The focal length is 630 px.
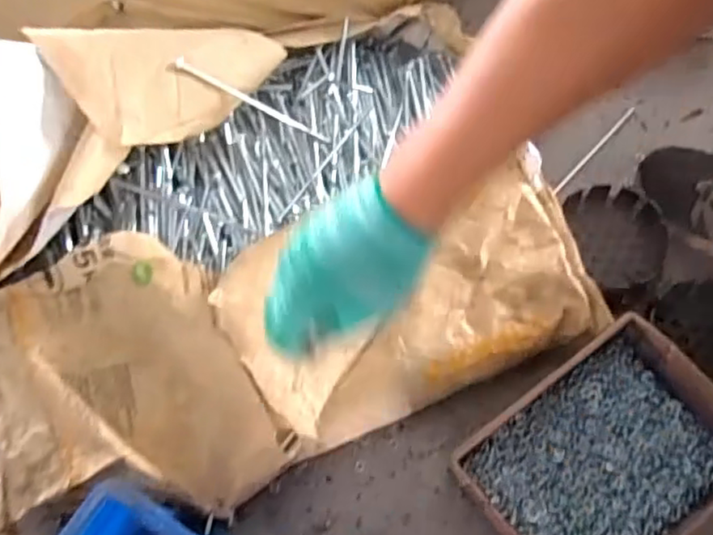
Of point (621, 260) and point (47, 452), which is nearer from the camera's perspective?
point (47, 452)

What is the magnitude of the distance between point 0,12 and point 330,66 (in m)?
0.370

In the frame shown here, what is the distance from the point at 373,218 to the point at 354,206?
19 millimetres

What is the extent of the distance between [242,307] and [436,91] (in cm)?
41.5

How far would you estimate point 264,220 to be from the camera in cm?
70.8

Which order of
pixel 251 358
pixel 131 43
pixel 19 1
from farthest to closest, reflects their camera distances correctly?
1. pixel 19 1
2. pixel 131 43
3. pixel 251 358

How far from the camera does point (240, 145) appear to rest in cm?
73.1

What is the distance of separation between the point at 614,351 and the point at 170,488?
1.464 ft

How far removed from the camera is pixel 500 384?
649mm

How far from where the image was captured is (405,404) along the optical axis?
617 mm

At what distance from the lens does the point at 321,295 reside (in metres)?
0.408

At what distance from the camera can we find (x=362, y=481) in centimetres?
62.4

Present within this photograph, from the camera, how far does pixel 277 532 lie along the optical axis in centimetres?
61.5

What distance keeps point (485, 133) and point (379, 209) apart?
81 millimetres

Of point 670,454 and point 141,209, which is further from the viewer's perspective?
point 141,209

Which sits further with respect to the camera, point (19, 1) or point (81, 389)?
point (19, 1)

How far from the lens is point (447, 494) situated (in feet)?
2.019

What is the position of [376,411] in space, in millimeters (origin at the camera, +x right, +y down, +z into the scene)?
(20, 141, 613)

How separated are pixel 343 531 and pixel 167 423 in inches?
7.76

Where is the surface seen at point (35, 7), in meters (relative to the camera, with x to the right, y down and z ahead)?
(-0.353, -0.285, 0.719)

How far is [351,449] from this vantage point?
25.24 inches

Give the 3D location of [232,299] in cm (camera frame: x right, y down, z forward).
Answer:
(-11.3, 3.0, 58.3)

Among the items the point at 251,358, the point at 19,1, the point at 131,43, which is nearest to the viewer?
the point at 251,358
